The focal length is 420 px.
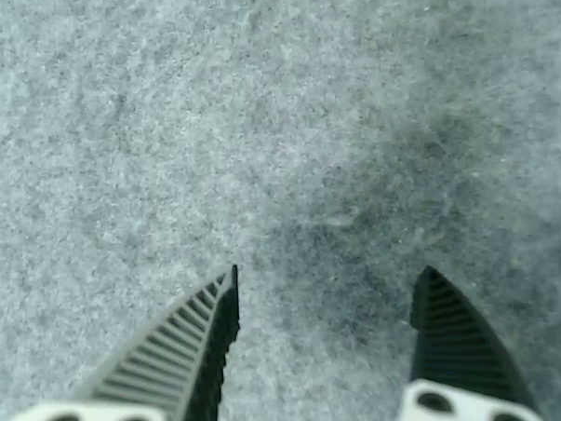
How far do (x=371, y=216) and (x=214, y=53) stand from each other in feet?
0.306

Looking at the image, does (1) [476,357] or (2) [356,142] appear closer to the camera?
(1) [476,357]

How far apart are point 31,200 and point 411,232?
6.34 inches

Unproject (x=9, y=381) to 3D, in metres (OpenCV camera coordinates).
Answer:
(-0.114, 0.072, 0.178)

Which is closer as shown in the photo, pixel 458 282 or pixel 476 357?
pixel 476 357

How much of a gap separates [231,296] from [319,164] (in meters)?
0.066

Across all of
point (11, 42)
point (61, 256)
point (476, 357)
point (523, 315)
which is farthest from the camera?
point (11, 42)

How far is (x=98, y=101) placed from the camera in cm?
18.4

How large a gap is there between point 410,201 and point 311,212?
3.6cm

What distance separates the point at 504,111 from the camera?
0.477ft

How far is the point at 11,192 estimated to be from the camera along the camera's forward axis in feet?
0.618

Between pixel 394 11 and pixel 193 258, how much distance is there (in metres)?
0.122

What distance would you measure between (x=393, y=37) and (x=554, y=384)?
130mm

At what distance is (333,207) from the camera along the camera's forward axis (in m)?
0.155

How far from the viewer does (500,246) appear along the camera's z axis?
0.140 m

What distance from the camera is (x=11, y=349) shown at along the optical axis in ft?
0.588

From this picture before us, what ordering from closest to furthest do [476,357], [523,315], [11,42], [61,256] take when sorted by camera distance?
[476,357] < [523,315] < [61,256] < [11,42]

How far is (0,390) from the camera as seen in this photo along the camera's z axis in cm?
17.8

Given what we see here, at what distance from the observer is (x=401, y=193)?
0.150 meters

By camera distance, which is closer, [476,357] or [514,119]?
[476,357]

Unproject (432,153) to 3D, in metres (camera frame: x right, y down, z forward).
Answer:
(0.054, -0.020, 0.149)

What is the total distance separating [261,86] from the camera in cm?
16.7

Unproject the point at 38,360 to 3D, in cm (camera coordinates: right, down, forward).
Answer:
(-10.1, 6.2, 17.5)
